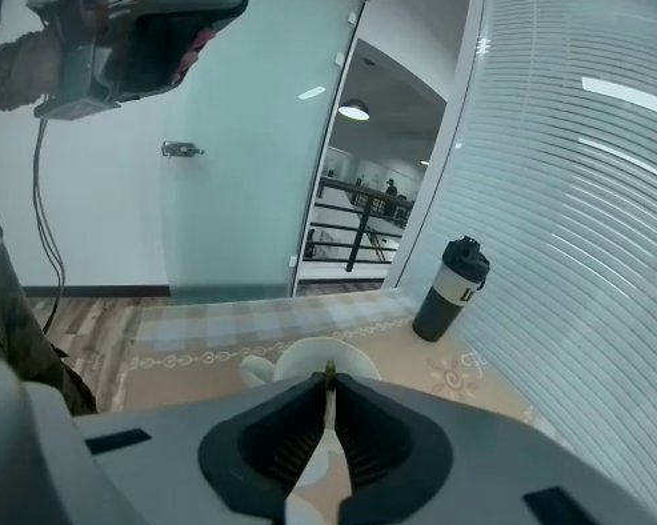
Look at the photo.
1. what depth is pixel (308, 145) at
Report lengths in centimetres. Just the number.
114.4
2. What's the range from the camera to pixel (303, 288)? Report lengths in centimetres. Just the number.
180.8
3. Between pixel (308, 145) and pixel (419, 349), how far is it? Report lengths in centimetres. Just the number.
122.8
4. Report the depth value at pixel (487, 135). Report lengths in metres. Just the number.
0.375
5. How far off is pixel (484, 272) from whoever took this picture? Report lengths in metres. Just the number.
0.289
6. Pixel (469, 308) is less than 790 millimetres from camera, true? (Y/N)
Y
